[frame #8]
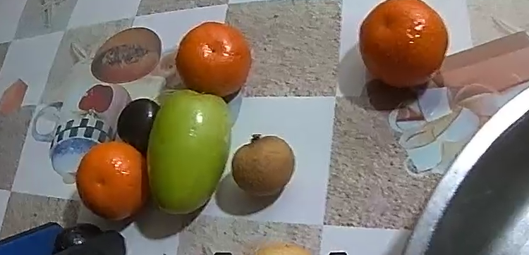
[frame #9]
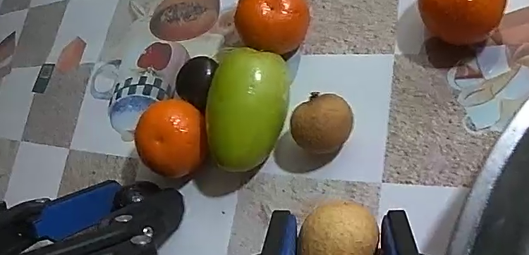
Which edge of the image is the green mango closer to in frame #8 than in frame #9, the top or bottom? bottom
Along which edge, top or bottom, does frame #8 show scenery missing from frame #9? top
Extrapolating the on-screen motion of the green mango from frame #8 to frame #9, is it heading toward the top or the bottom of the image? the top
